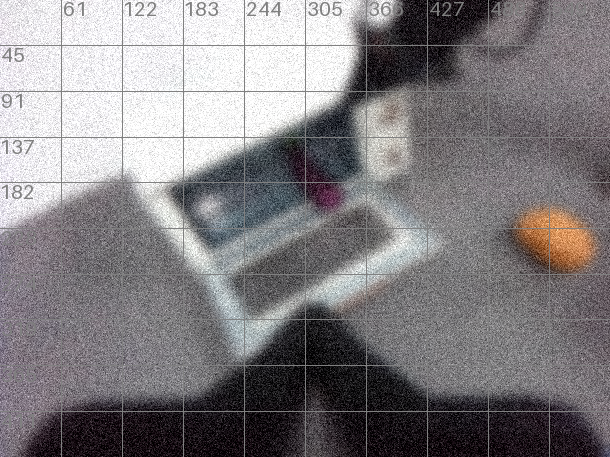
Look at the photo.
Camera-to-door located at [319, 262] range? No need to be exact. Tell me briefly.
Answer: 0.63 metres from the camera.
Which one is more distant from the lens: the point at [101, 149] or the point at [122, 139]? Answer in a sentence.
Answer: That would be the point at [101, 149].
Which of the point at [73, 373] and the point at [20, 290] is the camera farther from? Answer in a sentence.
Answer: The point at [20, 290] is further away.
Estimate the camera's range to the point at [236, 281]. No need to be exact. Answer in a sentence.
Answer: The camera is 0.64 metres from the point at [236, 281].
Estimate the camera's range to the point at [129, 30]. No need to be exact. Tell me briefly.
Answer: Depth: 0.72 metres.
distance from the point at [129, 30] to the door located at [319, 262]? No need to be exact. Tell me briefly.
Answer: Around 0.50 metres.
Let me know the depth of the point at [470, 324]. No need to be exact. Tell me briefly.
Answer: Maybe 0.53 metres.
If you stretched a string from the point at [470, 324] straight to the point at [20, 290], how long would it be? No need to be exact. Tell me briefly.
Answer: roughly 0.71 metres
